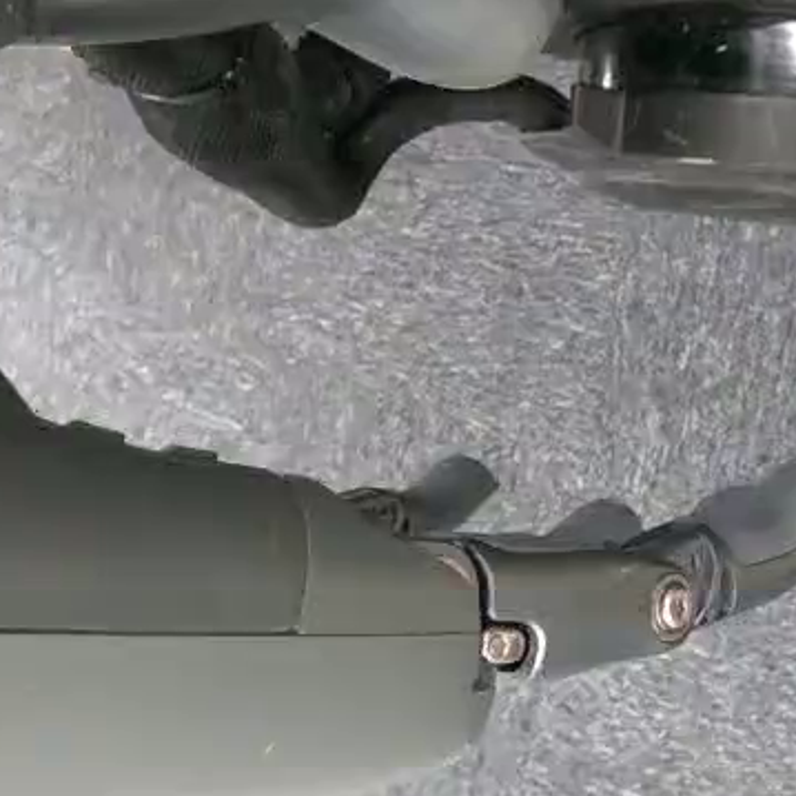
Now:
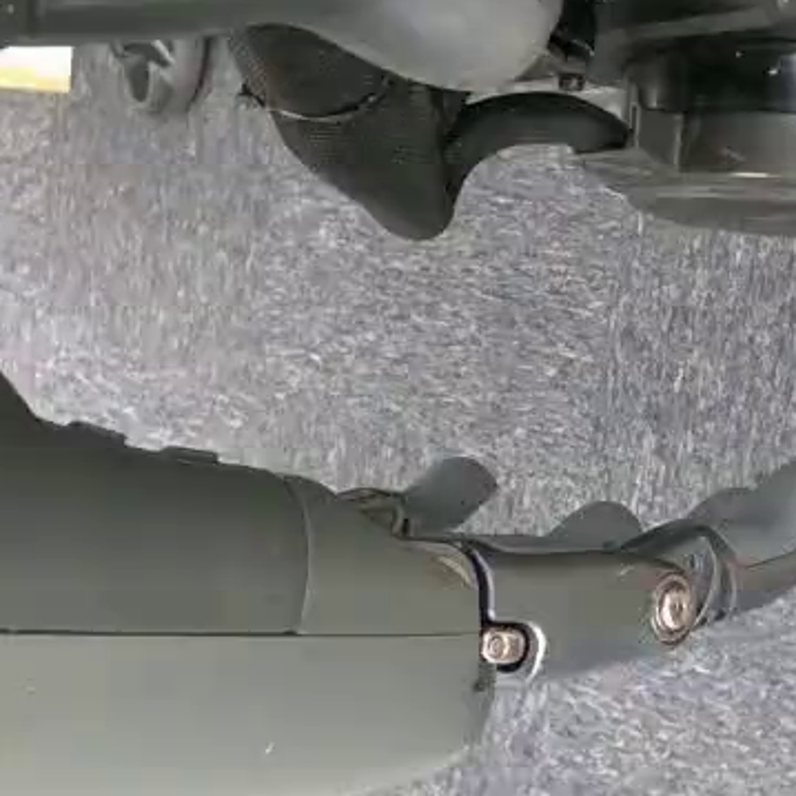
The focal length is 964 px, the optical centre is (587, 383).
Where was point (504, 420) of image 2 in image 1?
[509, 392]
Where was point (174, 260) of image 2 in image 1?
[188, 221]
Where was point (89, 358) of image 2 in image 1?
[106, 316]
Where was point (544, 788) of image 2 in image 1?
[541, 761]
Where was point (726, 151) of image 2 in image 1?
[669, 134]
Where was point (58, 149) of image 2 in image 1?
[77, 107]
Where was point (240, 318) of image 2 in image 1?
[252, 281]
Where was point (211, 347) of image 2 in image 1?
[223, 309]
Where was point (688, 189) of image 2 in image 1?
[633, 173]
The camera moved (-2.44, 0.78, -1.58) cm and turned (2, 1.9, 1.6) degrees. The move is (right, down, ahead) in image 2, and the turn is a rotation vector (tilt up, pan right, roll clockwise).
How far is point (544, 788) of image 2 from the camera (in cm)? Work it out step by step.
Same point in image 1: (541, 761)
Lens distortion: small
Corrected for the turn = (541, 761) rotated by (-2, -1.9, -1.6) degrees = (519, 803)
Parallax in x = 519 - 544 = -25 px
Pixels from centre = 519 - 587 = -68 px
Depth = (focal length * move right - pixels from centre * move ahead) / parallax = (964 * (-2.44) - (-68) * (-1.58)) / (-25) = (-2352.16 - 107.44) / (-25) = -2459.6 / (-25) = 98.4 cm
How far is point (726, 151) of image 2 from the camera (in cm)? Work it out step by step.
Same point in image 1: (669, 134)
Lens distortion: small
Corrected for the turn = (669, 134) rotated by (-2, -1.9, -1.6) degrees = (630, 168)
Parallax in x = 630 - 726 = -96 px
Pixels from centre = 630 - 587 = 43 px
Depth = (focal length * move right - pixels from centre * move ahead) / parallax = (964 * (-2.44) - 43 * (-1.58)) / (-96) = (-2352.16 - (-67.94)) / (-96) = -2284.22 / (-96) = 23.8 cm
